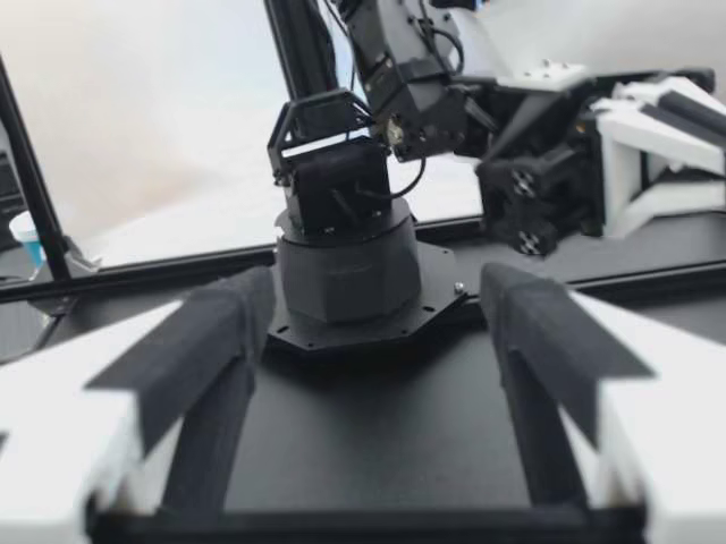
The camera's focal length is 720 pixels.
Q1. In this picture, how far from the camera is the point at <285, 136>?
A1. 56.0 cm.

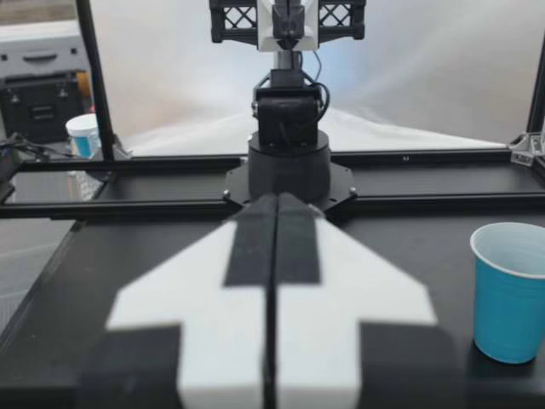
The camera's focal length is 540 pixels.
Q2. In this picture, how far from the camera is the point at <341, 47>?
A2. 99.4 cm.

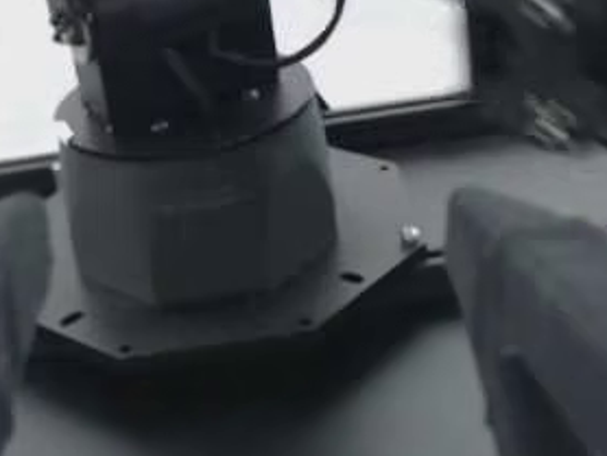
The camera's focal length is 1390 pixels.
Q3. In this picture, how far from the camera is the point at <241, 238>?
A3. 62.7 cm.

